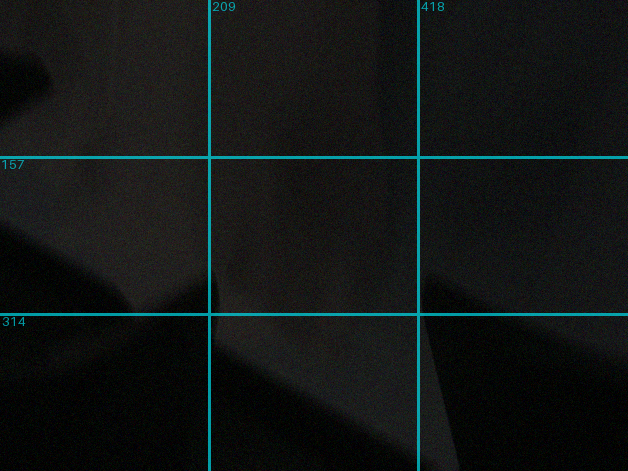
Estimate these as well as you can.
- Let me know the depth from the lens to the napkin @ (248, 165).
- Approx. 17.3 centimetres.
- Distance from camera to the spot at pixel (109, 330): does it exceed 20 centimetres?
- No.
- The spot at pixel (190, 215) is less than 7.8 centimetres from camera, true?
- No.
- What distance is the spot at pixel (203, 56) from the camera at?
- Approx. 16.6 centimetres.
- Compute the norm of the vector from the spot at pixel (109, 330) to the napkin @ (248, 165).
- Approx. 9.6 centimetres.
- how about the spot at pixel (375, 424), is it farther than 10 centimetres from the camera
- Yes.
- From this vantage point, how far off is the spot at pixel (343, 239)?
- Approx. 16.4 centimetres.
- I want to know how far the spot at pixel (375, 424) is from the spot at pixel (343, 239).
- Approx. 10.7 centimetres.
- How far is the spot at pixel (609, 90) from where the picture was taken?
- Approx. 11.8 centimetres.
